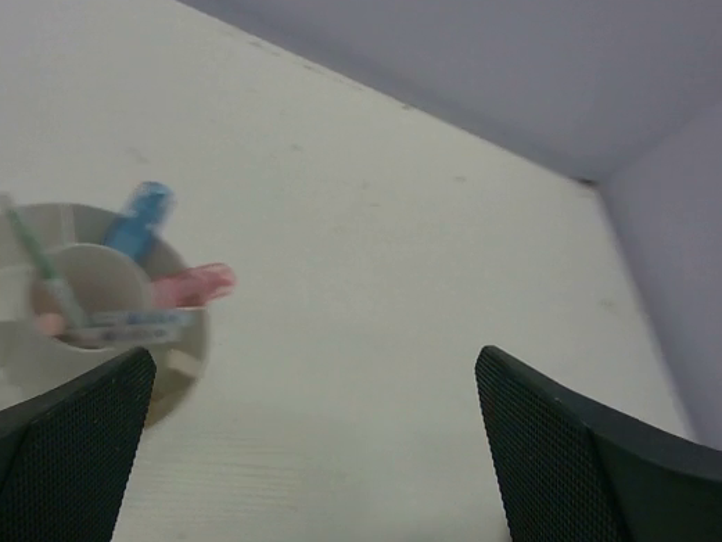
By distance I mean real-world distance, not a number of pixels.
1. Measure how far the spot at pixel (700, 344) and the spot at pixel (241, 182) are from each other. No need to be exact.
Just about 74 centimetres.
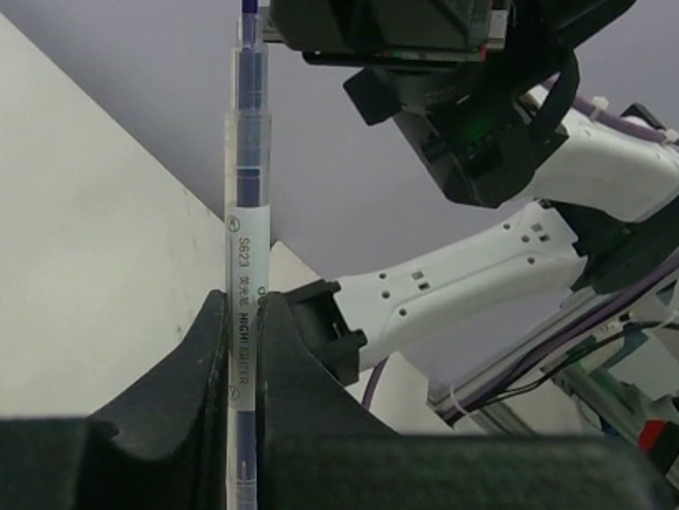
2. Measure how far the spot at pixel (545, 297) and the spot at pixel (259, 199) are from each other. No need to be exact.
Just about 69 centimetres.
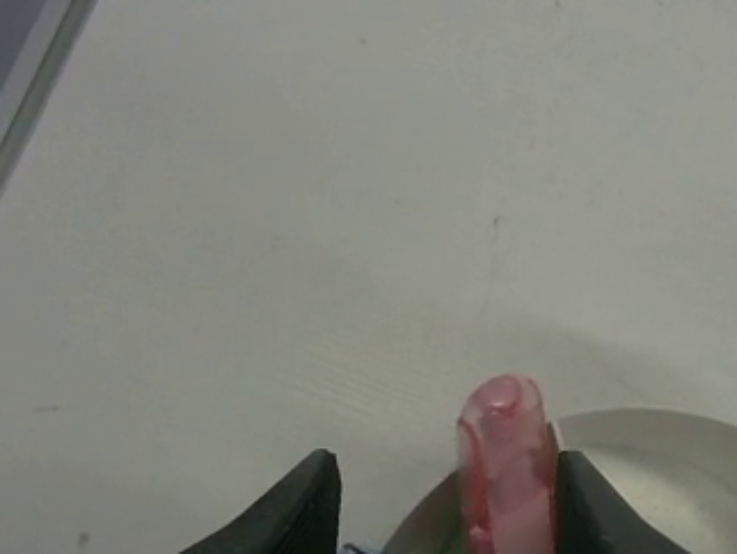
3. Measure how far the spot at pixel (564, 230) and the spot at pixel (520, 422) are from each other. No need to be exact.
Just about 15 centimetres.
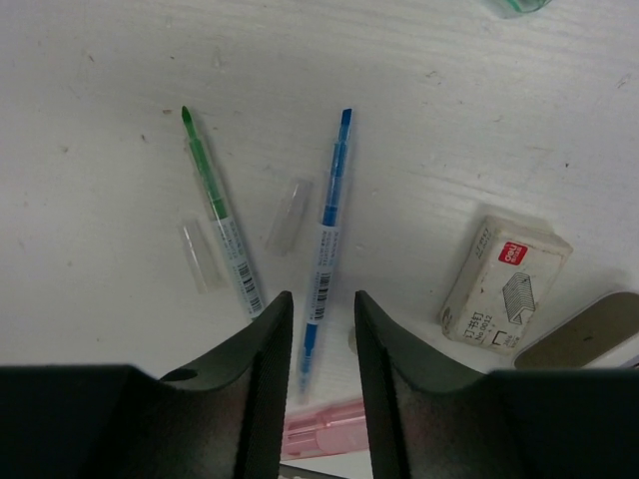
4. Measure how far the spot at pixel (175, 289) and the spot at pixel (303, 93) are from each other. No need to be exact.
Just about 11 centimetres.
